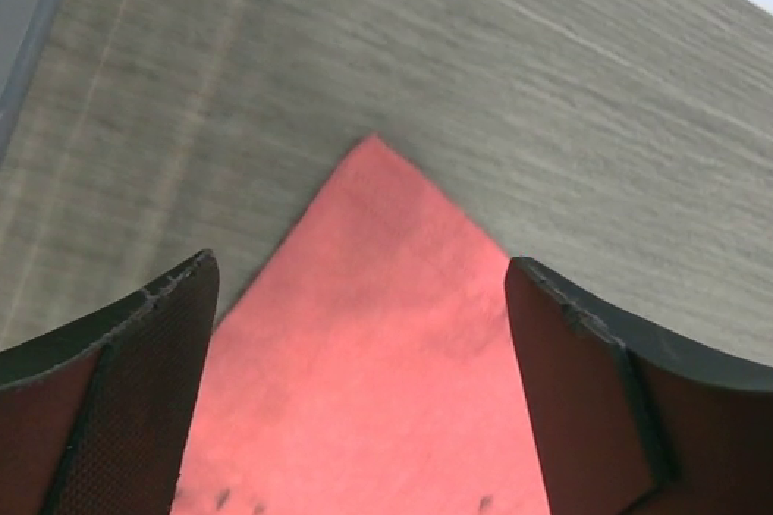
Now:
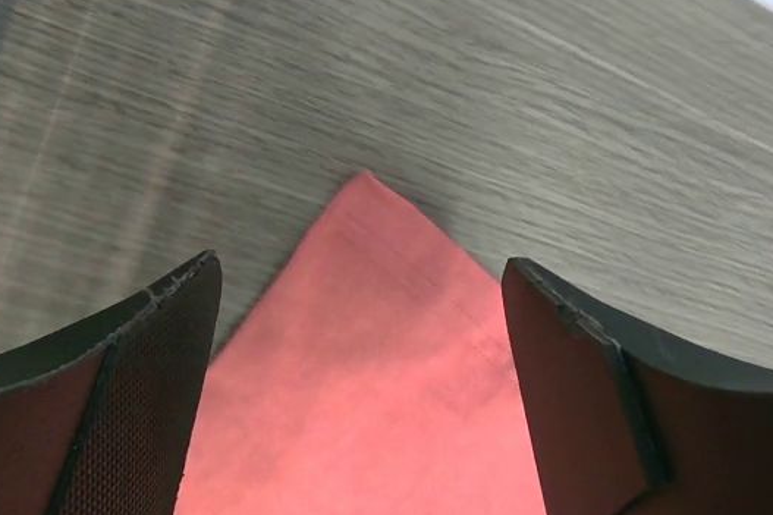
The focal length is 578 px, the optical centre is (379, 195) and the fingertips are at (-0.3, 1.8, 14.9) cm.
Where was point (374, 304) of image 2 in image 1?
[379, 257]
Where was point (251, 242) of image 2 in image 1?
[269, 199]
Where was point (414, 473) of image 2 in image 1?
[415, 415]
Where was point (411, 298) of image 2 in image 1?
[413, 253]
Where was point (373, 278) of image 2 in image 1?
[378, 234]
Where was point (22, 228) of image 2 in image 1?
[65, 181]
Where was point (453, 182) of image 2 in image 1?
[451, 148]
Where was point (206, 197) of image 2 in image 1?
[229, 156]
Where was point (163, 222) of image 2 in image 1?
[191, 178]
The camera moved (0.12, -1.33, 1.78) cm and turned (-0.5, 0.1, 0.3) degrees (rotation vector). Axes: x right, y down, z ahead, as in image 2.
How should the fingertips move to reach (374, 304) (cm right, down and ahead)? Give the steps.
Same point in image 1: (379, 257)
Lens distortion: small
Corrected for the turn = (379, 257) rotated by (0.5, -0.1, -0.3) degrees = (378, 252)
Parallax in y = 252 − 304 = -52 px
Pixels from centre = 252 − 195 = 57 px
Depth = (focal length × move down − pixels from centre × move ahead) / parallax = (578 × (-1.33) − 57 × 1.78) / (-52) = (-768.74 − 101.46) / (-52) = -870.2 / (-52) = 16.7 cm
Right of the camera = (x − centre x) × depth / focal length = (374 − 379) × 16.7 / 578 = -0.1 cm
Down from the camera = (y − centre y) × depth / focal length = (304 − 195) × 16.7 / 578 = 3.1 cm
Offset = (right, down, depth) − fingertips = (-0.1, 3.1, 16.7) − (-0.3, 1.8, 14.9) = (0.2, 1.3, 1.8) cm
Between the fingers? no
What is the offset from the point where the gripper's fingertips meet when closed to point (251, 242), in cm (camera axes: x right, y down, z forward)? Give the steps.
Same point in image 1: (269, 199)
Lens distortion: small
Corrected for the turn = (269, 199) rotated by (0.5, -0.1, -0.3) degrees = (268, 195)
Parallax in y = 195 − 242 = -47 px
Pixels from centre = 195 − 195 = 0 px
Depth = (focal length × move down − pixels from centre × move ahead) / parallax = (578 × (-1.33) − 0 × 1.78) / (-47) = (-768.74 − 0) / (-47) = -768.74 / (-47) = 16.4 cm
Right of the camera = (x − centre x) × depth / focal length = (251 − 379) × 16.4 / 578 = -3.6 cm
Down from the camera = (y − centre y) × depth / focal length = (242 − 195) × 16.4 / 578 = 1.3 cm
Offset = (right, down, depth) − fingertips = (-3.6, 1.3, 16.4) − (-0.3, 1.8, 14.9) = (-3.3, -0.5, 1.5) cm
Between the fingers? maybe
